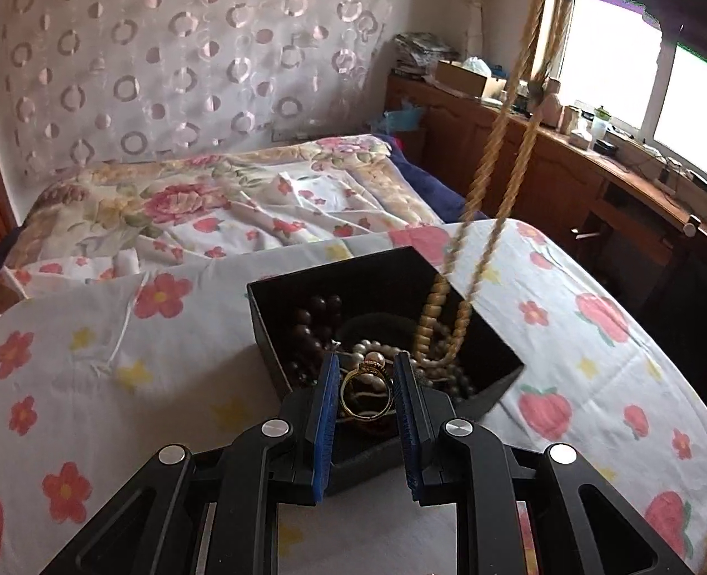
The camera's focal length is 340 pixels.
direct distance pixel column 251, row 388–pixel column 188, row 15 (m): 1.88
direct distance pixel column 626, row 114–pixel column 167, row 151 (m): 2.45
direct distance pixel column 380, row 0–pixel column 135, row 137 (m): 1.60
